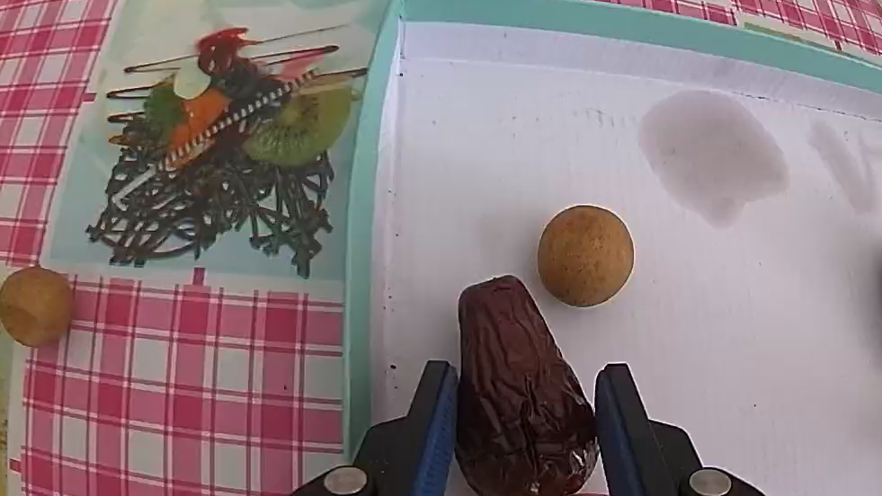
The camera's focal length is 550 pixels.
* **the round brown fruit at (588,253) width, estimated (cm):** 2.4
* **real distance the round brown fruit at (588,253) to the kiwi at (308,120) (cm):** 9.3
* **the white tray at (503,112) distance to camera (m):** 0.167
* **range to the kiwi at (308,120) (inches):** 6.2
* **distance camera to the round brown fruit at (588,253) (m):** 0.136
